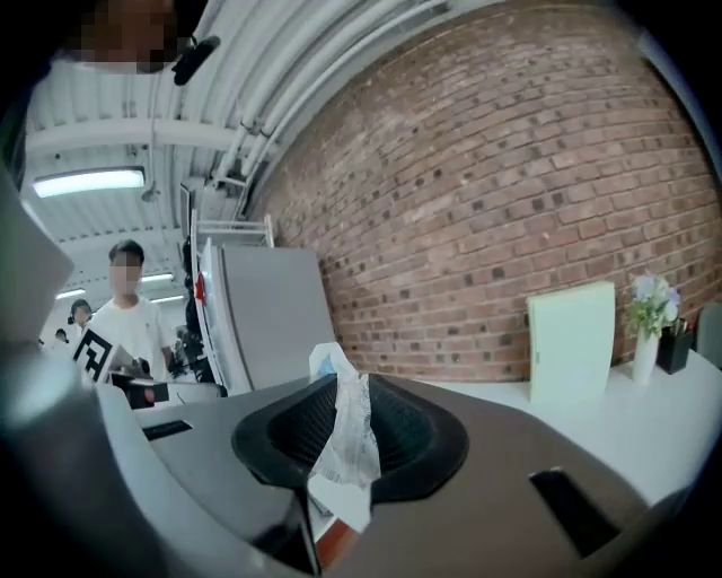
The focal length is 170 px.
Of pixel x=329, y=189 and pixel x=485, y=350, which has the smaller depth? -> pixel x=485, y=350
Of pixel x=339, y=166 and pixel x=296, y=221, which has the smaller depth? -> pixel x=339, y=166
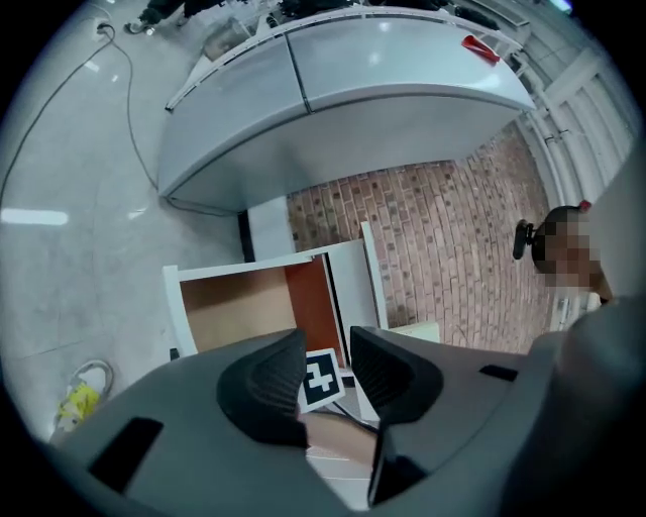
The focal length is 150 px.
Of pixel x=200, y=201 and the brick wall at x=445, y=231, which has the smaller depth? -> pixel x=200, y=201
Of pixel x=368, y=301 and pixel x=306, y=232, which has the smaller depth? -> pixel x=368, y=301
